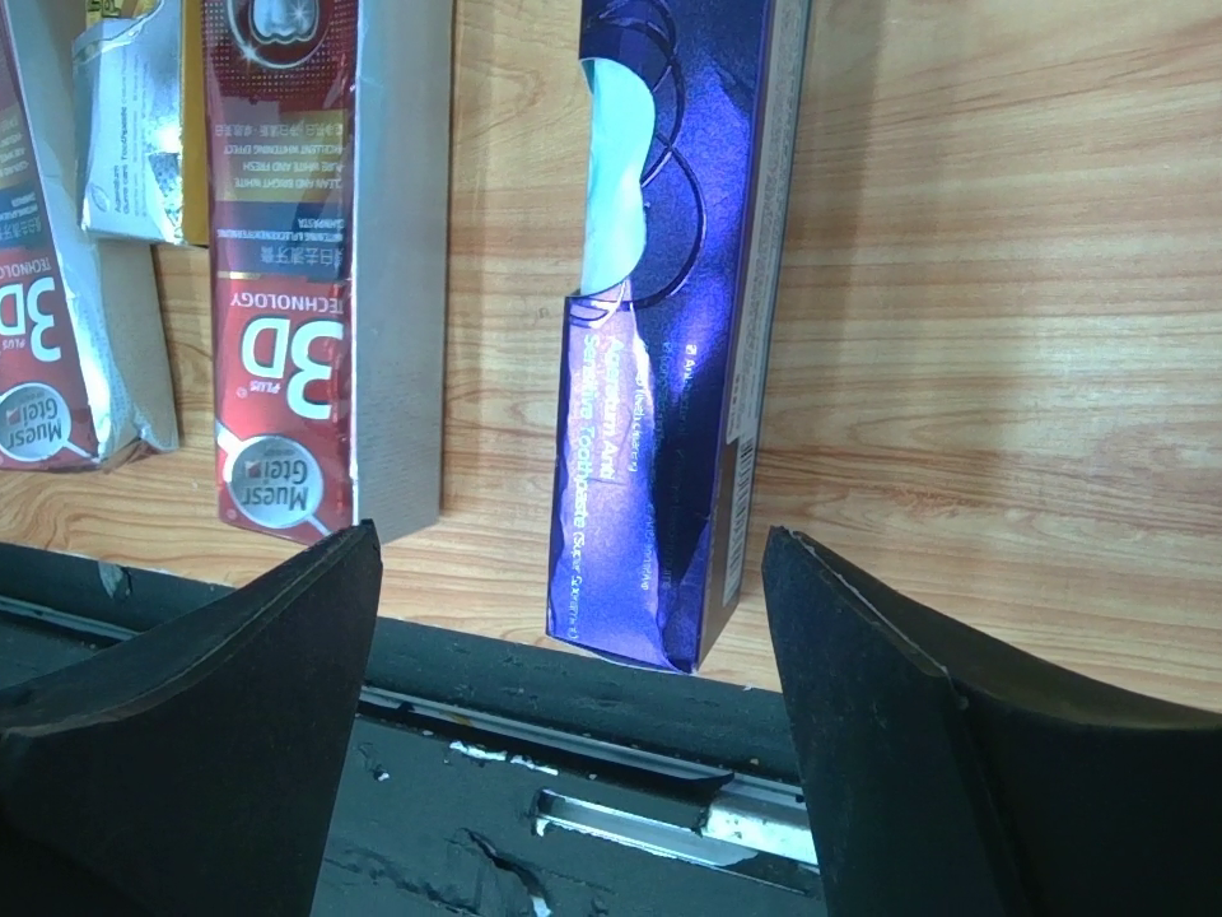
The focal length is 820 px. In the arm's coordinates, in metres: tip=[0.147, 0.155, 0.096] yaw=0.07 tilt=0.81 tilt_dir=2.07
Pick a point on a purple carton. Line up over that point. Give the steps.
Purple carton: at (691, 61)
Where the gripper would land: (637, 508)
Offset right in the image ≈ 0.012 m
Offset up in the image ≈ 0.091 m
Image right, in the arm's axes = (cos(yaw), sin(yaw)) = (cos(0.07), sin(0.07)) = (0.998, 0.070)
Image up, in the arm's axes = (-sin(yaw), cos(yaw)) = (-0.070, 0.998)
Move = offset right · image right + offset up · image up = 0.012 · (0.998, 0.070) + 0.091 · (-0.070, 0.998) = (0.006, 0.092) m
New position = tip + move = (0.147, 0.155) + (0.006, 0.092) = (0.153, 0.247) m
Distance to move = √(0.006² + 0.092²) = 0.092 m
Lined up before the move (within 0.02 m)? 0.092 ≥ 0.02, so no
